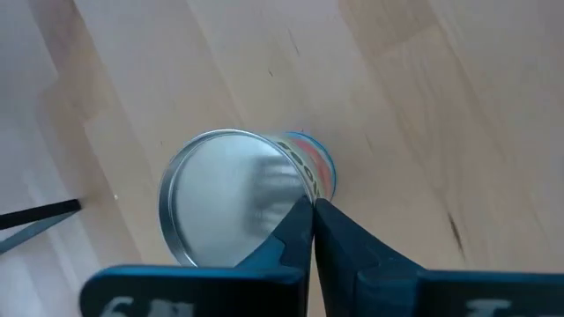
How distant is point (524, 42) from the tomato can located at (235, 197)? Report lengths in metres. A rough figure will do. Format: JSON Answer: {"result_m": 0.18}
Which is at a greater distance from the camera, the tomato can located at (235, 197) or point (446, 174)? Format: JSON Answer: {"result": "point (446, 174)"}
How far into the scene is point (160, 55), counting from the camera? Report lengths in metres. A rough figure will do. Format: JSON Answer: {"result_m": 0.22}
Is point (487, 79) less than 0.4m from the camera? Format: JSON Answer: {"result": true}
